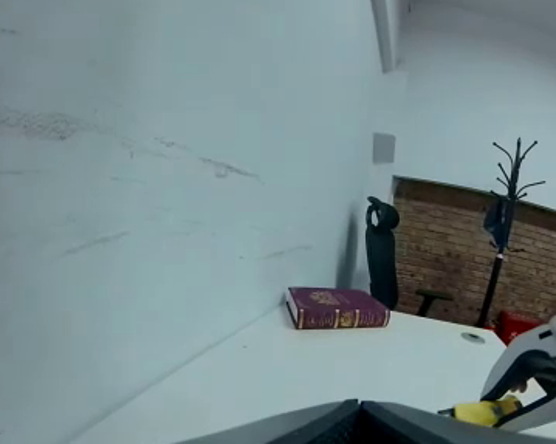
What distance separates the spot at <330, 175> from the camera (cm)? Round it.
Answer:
87 cm.
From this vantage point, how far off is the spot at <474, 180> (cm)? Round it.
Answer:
Around 136 cm.
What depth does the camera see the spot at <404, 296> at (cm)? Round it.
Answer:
Somewhere near 169 cm.
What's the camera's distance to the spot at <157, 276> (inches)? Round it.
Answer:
Roughly 12 in from the viewpoint.
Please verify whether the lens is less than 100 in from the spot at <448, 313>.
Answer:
yes
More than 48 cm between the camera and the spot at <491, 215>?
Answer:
yes
